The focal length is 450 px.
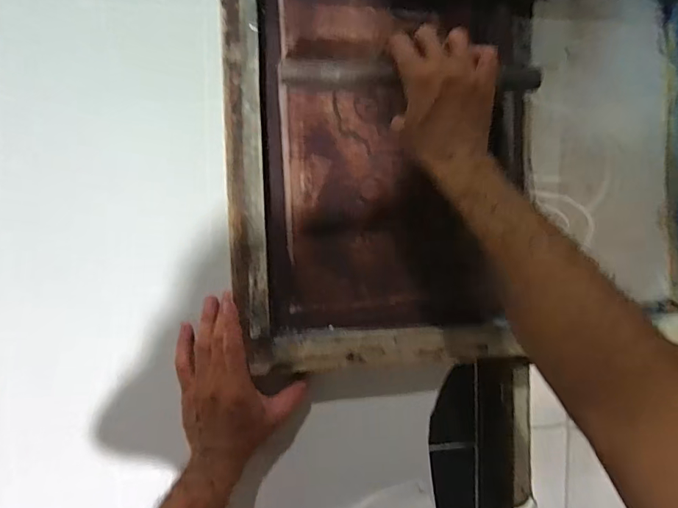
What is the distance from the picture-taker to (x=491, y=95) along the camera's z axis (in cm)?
39.2

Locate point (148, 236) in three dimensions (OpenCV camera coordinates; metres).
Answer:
(-0.249, -0.024, 0.612)

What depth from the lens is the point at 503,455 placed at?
534 millimetres

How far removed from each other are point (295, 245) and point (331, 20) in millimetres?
253

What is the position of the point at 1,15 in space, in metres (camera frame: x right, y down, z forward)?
(-0.337, -0.241, 0.474)

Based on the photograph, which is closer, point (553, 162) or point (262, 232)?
point (262, 232)

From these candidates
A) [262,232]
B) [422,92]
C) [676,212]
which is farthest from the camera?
[676,212]

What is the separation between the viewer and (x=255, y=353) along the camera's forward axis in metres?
0.469

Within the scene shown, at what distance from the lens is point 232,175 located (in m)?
0.461

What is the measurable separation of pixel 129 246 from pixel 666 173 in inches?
27.09

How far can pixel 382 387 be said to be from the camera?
50.7cm

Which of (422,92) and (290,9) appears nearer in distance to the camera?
(422,92)

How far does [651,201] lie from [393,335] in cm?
37.8

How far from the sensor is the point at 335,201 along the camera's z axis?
505 mm

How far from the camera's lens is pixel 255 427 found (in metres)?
0.475

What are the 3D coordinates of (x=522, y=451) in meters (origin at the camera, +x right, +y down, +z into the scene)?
(0.227, 0.243, 0.539)

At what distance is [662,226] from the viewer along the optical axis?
535 mm

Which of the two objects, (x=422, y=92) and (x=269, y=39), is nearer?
(x=422, y=92)

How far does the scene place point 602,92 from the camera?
1.698 ft

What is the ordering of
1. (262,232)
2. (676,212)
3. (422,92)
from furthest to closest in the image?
(676,212) > (262,232) > (422,92)

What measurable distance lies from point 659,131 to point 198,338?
1.967 ft

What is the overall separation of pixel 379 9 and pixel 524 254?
333mm

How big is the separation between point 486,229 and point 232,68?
298 mm
